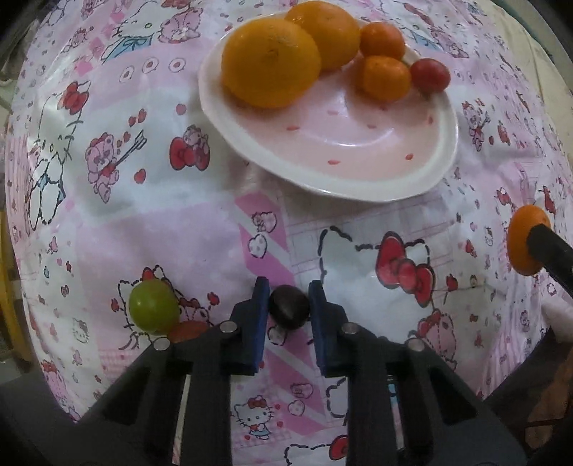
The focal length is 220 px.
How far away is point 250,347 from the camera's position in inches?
2.84

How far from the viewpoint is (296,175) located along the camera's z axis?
0.106 meters

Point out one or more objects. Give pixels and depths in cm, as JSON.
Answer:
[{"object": "dark grape", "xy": [288, 310], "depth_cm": 11.2}, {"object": "cartoon-print cloth", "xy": [186, 215], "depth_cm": 11.9}]

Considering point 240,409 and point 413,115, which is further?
point 413,115

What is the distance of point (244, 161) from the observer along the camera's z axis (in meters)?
0.127

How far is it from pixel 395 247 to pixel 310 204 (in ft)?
0.208

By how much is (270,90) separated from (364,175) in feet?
0.248

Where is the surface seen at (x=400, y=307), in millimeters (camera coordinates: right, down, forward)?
(75, 51, 127)

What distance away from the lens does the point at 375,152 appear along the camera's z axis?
0.138 metres

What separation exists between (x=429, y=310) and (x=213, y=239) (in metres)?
0.151

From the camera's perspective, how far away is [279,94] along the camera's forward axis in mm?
111

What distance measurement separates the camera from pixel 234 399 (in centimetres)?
10.4

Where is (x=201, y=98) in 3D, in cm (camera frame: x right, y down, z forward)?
(-5.1, -7.8, 10.7)

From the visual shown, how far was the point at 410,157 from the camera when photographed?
0.132 meters

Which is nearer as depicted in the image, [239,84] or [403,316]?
[239,84]

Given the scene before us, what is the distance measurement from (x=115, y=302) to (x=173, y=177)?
0.293ft

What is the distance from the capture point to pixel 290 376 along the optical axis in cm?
11.4
